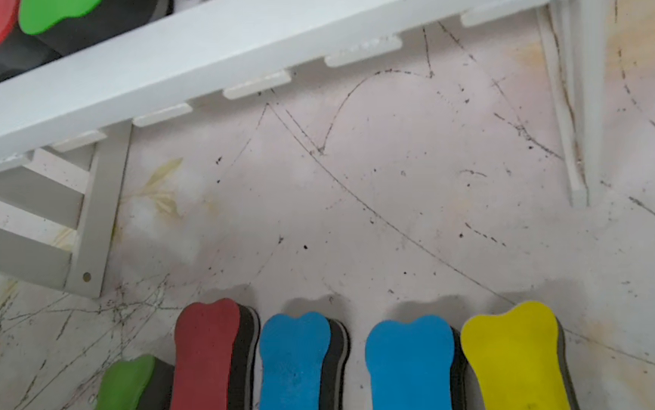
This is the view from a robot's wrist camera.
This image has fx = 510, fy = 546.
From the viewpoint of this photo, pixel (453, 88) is 26 centimeters away.
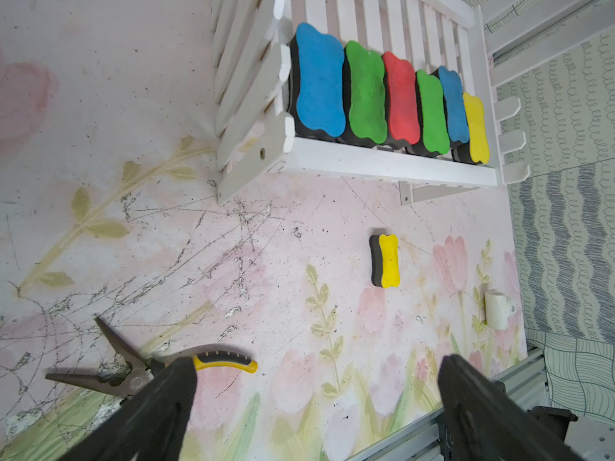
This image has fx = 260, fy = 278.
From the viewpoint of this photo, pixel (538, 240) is 61 centimeters away.
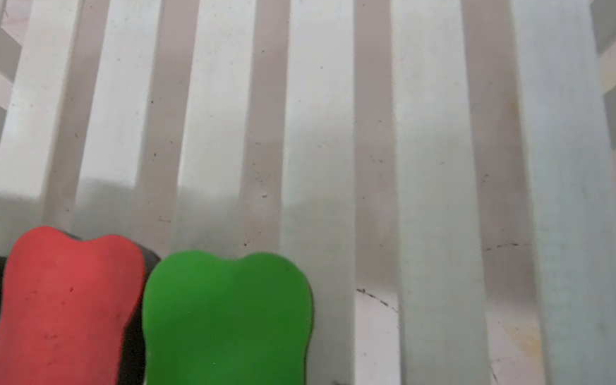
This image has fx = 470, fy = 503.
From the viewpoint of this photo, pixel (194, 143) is 14 centimeters away.
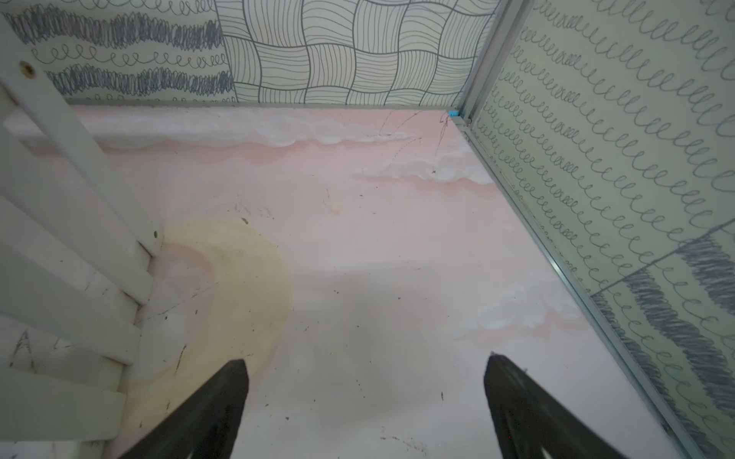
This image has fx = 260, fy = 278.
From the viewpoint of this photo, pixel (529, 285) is 26 centimeters away.
